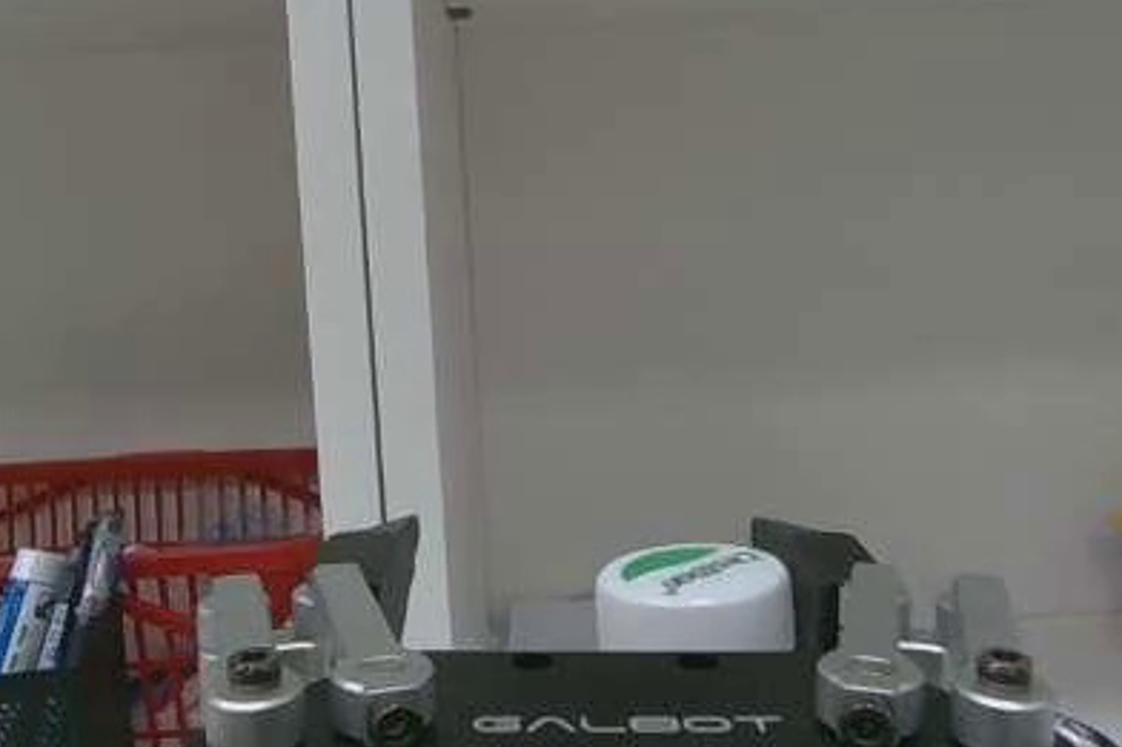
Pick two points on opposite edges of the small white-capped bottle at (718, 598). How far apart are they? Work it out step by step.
True size ≈ 3.0 cm
Edge pixels: (596, 598), (791, 598)
Size in the image = 791 − 596 = 195 px
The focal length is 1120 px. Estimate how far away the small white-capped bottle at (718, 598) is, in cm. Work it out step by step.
Depth = focal length × true size / size in the image = 1120 × 3.0 / 195 = 17.2 cm
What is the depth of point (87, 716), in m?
0.34
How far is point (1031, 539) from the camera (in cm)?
59.3
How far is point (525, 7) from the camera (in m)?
0.51
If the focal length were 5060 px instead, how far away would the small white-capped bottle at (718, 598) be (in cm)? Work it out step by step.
Depth = focal length × true size / size in the image = 5060 × 3.0 / 195 = 77.8 cm
